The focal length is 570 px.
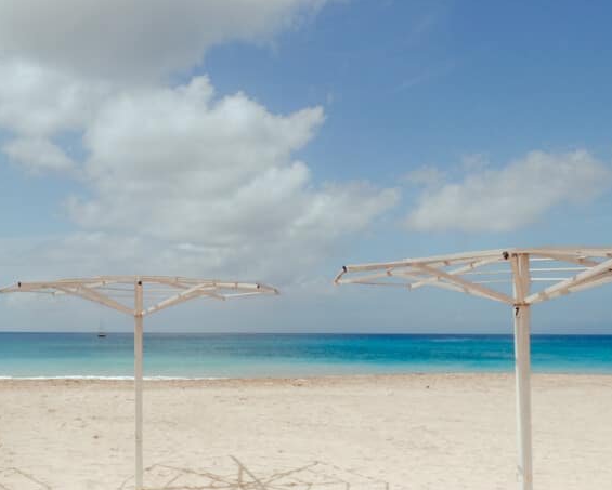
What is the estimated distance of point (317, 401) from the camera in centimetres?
1355

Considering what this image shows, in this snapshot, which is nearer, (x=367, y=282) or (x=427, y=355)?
(x=367, y=282)

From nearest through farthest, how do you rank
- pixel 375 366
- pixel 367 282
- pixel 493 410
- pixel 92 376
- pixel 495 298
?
1. pixel 495 298
2. pixel 367 282
3. pixel 493 410
4. pixel 92 376
5. pixel 375 366

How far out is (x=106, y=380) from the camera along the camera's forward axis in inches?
809

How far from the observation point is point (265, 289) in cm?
650

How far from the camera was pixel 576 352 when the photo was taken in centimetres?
5778

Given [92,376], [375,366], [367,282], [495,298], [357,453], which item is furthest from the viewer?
[375,366]

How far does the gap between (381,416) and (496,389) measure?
23.0ft

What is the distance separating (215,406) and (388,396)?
15.4ft

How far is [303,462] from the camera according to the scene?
7.13 m

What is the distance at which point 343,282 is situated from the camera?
17.9ft

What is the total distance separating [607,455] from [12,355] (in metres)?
48.5

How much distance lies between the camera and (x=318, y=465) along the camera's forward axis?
6.99m

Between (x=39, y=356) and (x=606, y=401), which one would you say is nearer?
(x=606, y=401)

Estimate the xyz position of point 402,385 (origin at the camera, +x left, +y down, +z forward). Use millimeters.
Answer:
(-3069, 4649, 18737)

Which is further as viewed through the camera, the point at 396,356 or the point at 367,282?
the point at 396,356

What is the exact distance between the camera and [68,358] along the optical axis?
41.9 metres

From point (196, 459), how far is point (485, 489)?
3.48 metres

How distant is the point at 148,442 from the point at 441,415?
6.08 m

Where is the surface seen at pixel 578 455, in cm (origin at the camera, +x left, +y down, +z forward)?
(-372, 293, 809)

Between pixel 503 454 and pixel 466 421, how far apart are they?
2974mm

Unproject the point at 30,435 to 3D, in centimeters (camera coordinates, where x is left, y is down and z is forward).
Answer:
(433, 301, 846)

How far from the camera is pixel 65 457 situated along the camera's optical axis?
708 cm
